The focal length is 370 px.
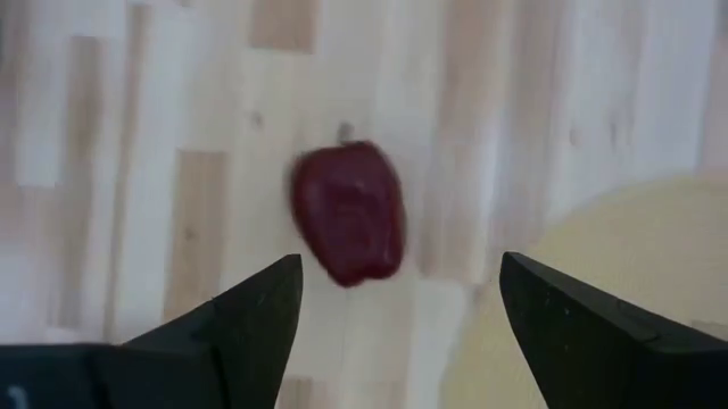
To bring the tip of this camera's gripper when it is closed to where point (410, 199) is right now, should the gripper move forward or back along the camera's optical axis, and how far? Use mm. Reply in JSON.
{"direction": "forward", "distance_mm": 144}

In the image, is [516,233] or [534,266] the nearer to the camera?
[534,266]

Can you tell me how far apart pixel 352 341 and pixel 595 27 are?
0.269m

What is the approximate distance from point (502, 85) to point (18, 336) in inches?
15.33

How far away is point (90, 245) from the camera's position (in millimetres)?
266

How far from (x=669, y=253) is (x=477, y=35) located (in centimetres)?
19.5

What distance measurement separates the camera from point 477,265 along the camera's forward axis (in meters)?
0.252

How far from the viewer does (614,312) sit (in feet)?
0.225

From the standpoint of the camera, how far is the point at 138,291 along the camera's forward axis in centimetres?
26.4

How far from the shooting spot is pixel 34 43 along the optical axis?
0.874ft

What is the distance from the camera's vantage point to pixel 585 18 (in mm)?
247

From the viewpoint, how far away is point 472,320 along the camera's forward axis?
0.252m

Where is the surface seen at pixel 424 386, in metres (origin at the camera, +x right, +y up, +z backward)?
(0.038, -0.125, -0.254)

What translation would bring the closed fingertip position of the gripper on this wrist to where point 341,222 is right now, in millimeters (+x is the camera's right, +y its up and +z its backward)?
(-25, 10, -92)

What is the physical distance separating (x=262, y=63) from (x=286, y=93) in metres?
0.028

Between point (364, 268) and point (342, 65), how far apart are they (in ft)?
0.466

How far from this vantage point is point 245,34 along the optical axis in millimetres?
258

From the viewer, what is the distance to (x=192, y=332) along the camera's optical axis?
62 mm

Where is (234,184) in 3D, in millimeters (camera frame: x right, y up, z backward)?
(-94, 15, -260)

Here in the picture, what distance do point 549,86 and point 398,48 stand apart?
105 mm

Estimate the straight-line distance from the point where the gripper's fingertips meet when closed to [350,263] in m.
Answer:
0.096

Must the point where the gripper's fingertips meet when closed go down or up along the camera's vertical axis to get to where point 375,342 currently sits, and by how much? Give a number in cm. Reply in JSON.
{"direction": "down", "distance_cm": 7.6}

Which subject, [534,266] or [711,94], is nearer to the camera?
[534,266]

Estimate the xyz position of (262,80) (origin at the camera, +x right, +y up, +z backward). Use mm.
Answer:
(-75, 88, -258)

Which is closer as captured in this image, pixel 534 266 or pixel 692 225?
pixel 534 266
